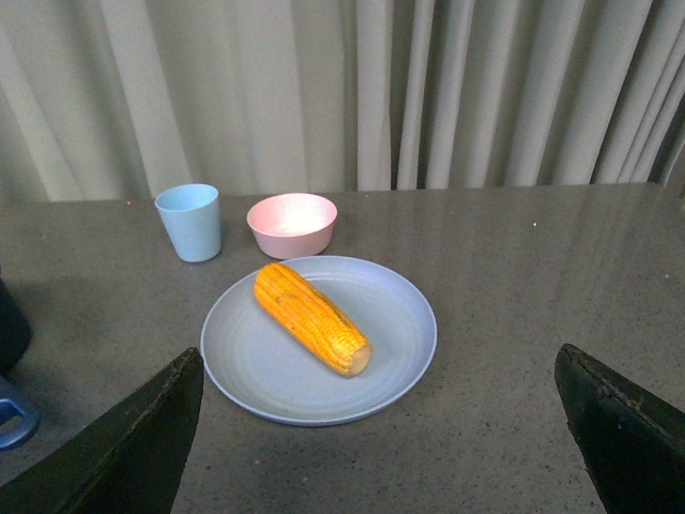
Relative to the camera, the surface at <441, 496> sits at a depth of 0.30 m.
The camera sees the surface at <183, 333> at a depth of 0.45 m.
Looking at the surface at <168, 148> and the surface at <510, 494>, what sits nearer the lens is the surface at <510, 494>.
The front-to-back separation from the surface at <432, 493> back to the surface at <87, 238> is 0.32 m.
